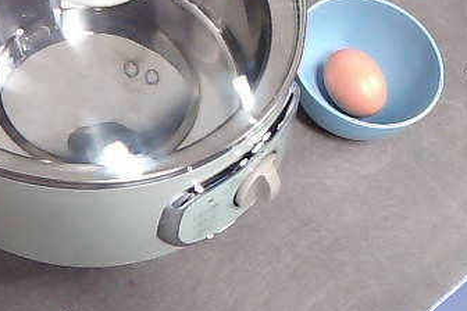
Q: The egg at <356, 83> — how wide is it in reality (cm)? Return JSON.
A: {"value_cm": 4.3}
